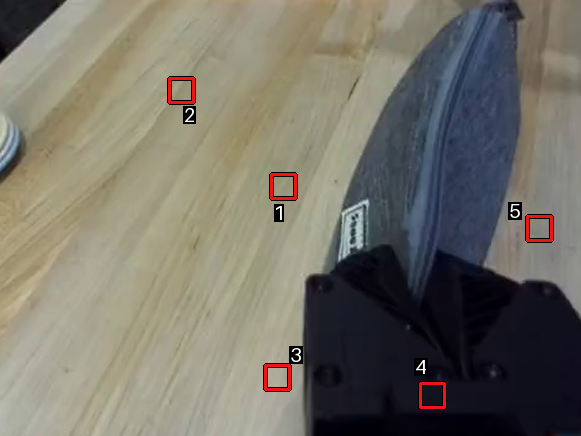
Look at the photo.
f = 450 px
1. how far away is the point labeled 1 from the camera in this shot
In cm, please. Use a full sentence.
Looking through the camera, the point labeled 1 is about 30.8 centimetres away.
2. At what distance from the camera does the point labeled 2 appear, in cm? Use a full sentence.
The z-distance from the camera to the point labeled 2 is 37.0 centimetres.
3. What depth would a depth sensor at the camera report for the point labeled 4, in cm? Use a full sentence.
The distance from the camera to the point labeled 4 is 9.1 centimetres.
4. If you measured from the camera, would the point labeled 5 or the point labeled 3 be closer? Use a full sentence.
Looking at the point labeled 5 and the point labeled 3, the camera sits closer to the point labeled 3.
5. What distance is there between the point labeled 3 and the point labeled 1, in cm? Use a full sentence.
The vector from the point labeled 3 to the point labeled 1 has a length of 12.8 centimetres.
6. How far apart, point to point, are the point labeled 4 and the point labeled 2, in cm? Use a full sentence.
The real-world distance between the point labeled 4 and the point labeled 2 is approximately 33.4 centimetres.
